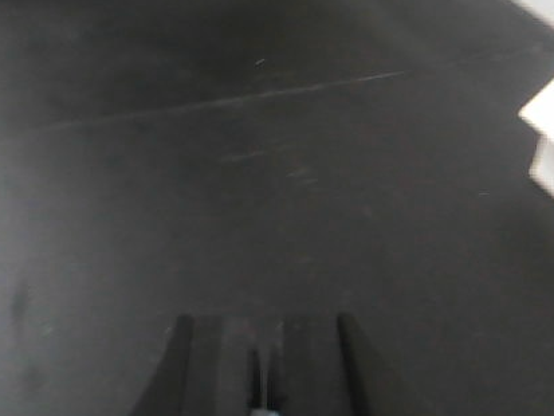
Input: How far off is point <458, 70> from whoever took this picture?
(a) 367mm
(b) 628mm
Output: (b)
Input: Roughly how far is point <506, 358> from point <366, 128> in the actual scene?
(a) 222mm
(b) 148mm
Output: (a)
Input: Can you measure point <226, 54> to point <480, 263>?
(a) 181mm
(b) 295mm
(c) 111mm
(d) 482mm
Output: (b)
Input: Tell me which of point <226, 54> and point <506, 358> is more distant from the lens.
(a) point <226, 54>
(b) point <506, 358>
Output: (a)
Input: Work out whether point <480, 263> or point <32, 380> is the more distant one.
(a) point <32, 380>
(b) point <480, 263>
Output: (b)
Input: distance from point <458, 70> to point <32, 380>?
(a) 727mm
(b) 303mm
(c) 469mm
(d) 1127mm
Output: (c)
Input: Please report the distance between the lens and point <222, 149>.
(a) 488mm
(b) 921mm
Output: (a)
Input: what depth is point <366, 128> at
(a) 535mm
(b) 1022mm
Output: (a)
